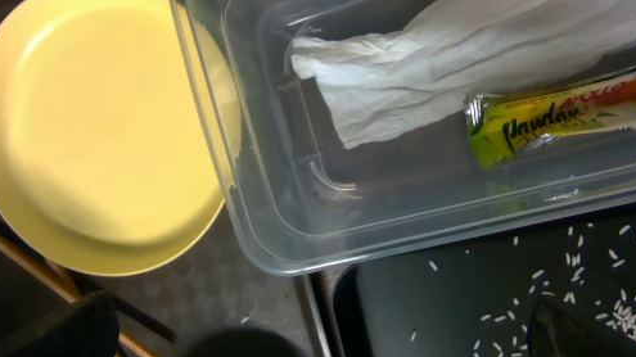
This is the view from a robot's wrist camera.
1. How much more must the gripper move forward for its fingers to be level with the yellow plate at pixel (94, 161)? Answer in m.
0.187 metres
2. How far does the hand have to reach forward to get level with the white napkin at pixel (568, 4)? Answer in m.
0.155 metres
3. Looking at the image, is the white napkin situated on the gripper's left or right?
right
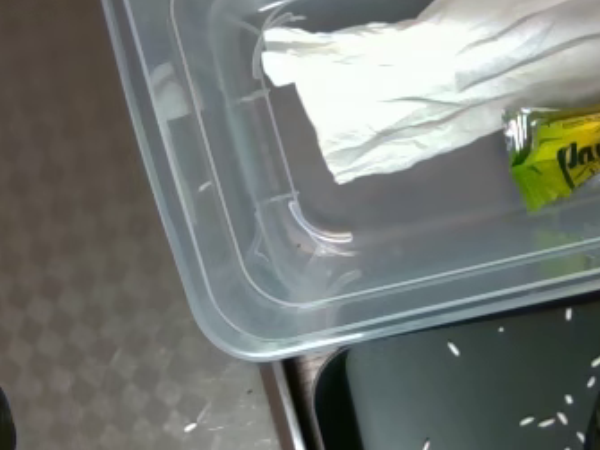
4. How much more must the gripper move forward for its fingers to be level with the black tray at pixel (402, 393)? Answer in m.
0.136 metres
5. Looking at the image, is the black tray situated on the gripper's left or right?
right
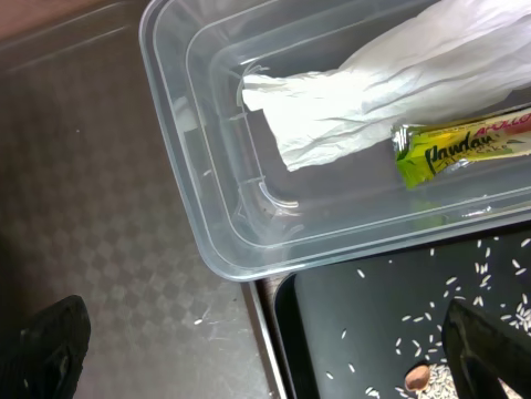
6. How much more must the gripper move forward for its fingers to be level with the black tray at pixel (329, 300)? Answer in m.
0.135 metres
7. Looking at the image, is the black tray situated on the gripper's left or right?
right
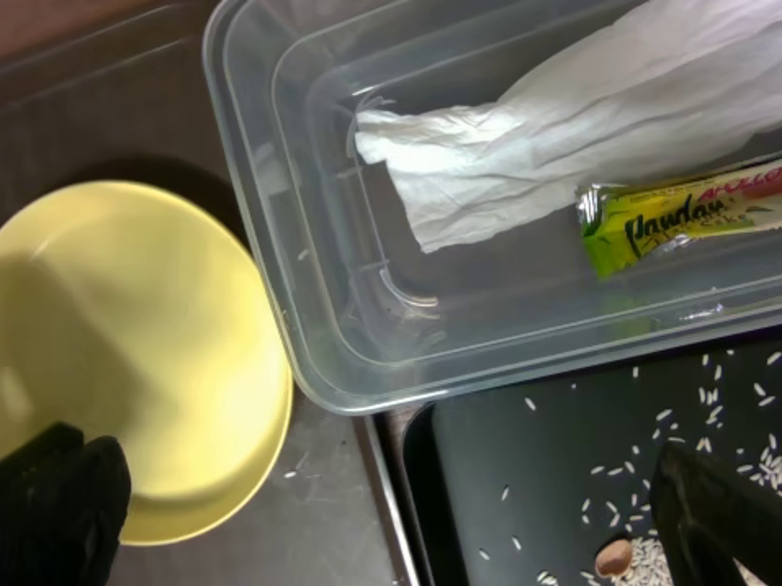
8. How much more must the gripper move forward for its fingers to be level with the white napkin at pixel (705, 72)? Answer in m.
0.158 metres
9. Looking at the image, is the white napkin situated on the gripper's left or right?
right
